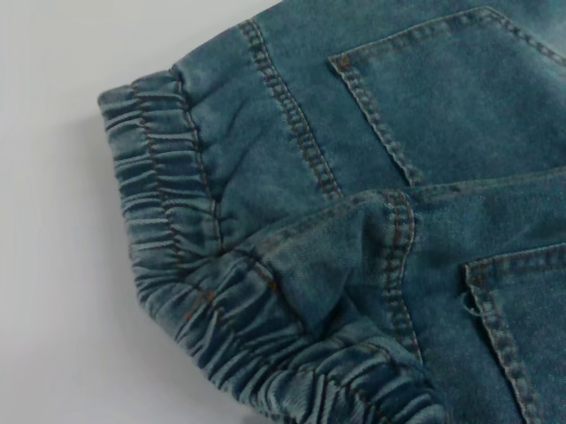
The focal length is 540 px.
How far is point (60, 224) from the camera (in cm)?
28.7
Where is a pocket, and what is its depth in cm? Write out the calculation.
Pixel: (517, 289)
Endpoints: (515, 253), (515, 397)
Apparent span = 397 - 253 = 144 px
Real span: about 7.4 cm
Distance = focal length * real span / apparent span = 540 * 7.4 / 144 = 27.8 cm
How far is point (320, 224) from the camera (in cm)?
28.3
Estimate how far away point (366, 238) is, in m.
0.282
